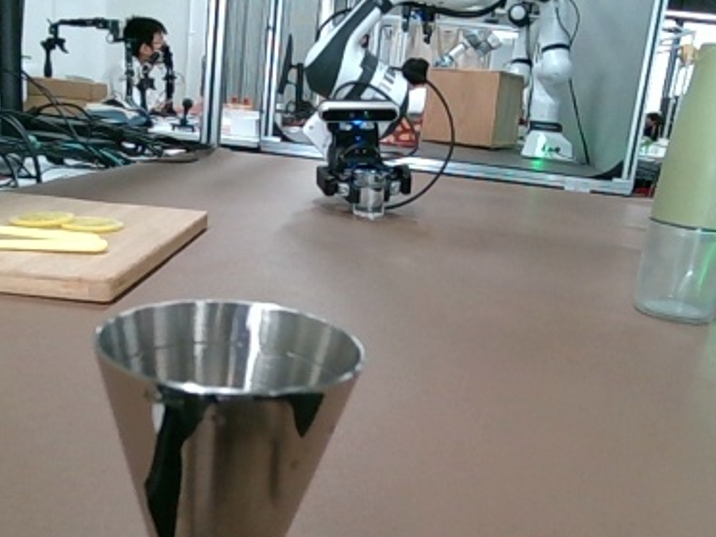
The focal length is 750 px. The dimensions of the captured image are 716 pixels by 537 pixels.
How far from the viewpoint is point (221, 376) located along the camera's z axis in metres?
0.14

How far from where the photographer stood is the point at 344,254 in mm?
778

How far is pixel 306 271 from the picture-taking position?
0.69 metres

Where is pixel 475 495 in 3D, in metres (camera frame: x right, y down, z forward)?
(0.050, 0.098, 0.317)

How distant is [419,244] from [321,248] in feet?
0.47

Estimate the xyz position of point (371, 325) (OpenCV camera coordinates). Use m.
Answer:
(0.009, 0.042, 0.541)

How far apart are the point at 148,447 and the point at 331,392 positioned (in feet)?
0.10

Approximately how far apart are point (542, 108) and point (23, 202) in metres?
2.58

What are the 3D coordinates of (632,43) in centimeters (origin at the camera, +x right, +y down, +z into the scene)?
(95.1, -78.1, 263.2)

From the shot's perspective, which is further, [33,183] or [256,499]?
[33,183]

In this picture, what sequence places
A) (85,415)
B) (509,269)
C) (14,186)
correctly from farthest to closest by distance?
(14,186), (509,269), (85,415)

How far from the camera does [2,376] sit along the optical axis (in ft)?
1.24

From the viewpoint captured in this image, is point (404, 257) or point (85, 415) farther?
point (404, 257)

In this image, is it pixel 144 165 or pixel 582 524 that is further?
pixel 144 165

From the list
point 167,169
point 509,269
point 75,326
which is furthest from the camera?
point 167,169

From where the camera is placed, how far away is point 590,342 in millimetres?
564

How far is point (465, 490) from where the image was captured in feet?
1.05

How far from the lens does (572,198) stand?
63.43 inches

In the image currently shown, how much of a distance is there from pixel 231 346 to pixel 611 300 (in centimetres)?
62.8

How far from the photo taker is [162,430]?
11.1 centimetres

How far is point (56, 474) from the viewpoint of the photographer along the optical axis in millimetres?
293

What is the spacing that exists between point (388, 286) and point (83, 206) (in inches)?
14.21

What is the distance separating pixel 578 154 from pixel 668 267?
8.383ft
